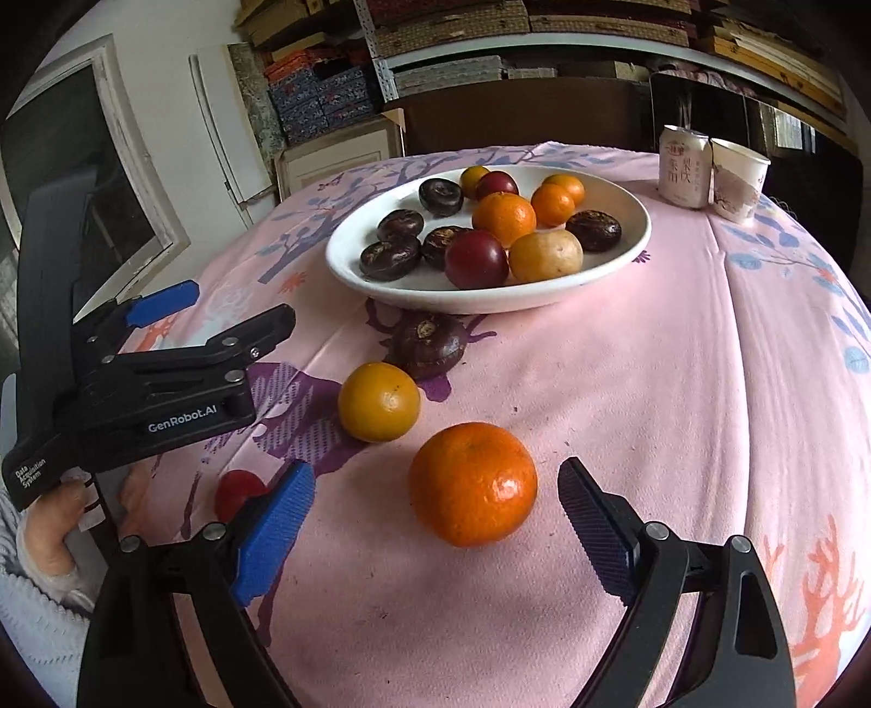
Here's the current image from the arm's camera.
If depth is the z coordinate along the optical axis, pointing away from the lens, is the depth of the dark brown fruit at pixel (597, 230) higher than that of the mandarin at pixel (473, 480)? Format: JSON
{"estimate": "yes"}
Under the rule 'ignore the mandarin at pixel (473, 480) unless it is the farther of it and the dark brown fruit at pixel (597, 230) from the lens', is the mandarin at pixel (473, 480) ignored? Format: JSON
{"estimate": "yes"}
